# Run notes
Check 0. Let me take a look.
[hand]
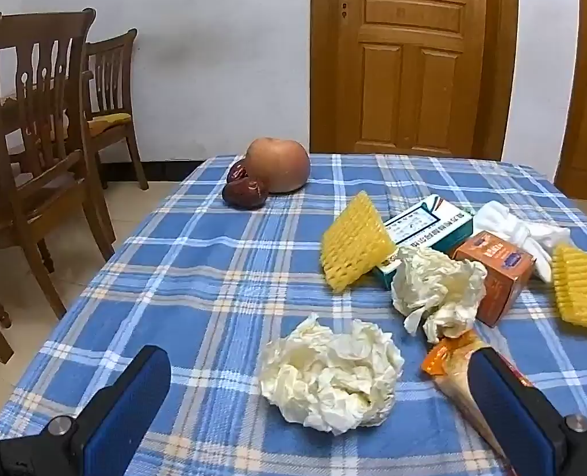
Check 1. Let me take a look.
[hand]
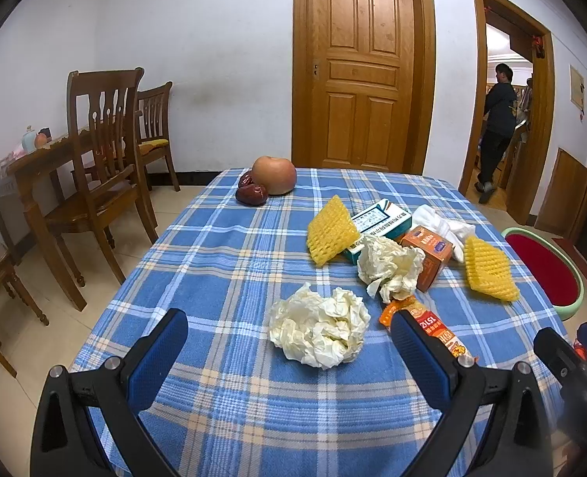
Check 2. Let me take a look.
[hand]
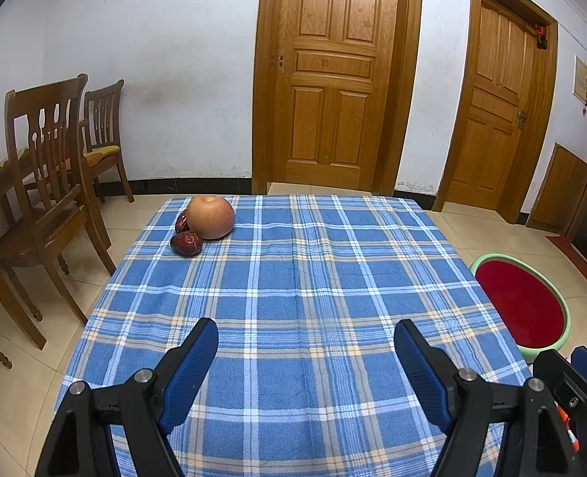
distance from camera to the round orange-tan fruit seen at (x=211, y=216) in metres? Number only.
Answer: 0.37
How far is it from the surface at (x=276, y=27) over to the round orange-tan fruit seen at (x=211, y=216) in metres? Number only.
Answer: 1.65
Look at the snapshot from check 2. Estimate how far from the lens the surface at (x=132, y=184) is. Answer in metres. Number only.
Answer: 1.77
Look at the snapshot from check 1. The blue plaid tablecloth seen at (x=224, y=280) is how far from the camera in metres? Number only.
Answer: 0.23
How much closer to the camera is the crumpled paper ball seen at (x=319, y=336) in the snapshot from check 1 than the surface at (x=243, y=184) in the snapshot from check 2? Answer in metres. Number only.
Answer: 1.64
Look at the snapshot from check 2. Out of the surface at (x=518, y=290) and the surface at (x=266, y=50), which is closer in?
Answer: surface at (x=518, y=290)
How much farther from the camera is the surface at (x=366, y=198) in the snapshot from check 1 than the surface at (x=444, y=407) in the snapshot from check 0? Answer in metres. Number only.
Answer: 0.24
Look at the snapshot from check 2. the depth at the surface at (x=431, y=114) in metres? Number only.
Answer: 1.41
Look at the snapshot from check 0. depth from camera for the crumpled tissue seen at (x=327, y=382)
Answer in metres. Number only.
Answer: 0.14
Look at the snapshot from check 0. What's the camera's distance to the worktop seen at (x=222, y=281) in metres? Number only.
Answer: 0.28
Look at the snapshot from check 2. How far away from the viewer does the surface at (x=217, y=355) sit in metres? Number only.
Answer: 0.24
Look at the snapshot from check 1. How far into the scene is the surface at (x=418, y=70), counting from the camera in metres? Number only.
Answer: 1.26
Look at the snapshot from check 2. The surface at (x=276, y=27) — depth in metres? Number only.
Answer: 1.31
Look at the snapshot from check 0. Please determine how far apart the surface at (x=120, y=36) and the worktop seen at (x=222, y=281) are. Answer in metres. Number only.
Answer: 1.91
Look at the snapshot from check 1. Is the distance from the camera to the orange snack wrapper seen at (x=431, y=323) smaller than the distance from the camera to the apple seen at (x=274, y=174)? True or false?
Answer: True
